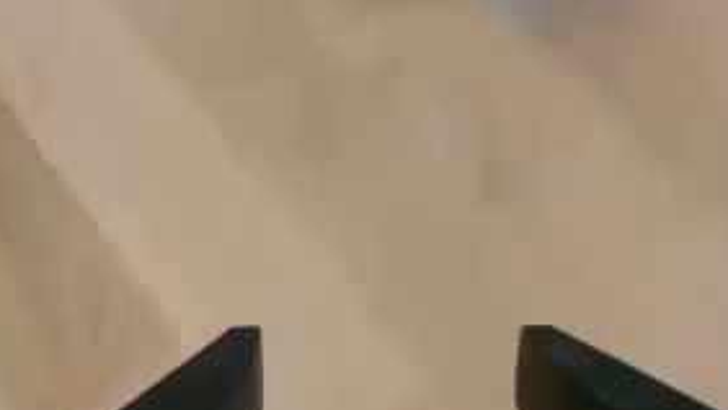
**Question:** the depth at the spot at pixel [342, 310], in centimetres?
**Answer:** 23 cm

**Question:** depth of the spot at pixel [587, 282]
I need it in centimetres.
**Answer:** 24 cm

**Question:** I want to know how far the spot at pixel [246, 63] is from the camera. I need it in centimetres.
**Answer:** 26 cm

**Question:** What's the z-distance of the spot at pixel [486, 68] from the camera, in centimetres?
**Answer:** 26 cm

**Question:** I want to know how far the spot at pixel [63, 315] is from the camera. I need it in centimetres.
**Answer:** 23 cm

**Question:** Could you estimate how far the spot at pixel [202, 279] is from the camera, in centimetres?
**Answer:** 24 cm

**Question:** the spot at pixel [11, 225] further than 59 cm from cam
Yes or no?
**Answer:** no

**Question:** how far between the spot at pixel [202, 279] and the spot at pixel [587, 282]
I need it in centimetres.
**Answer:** 11 cm

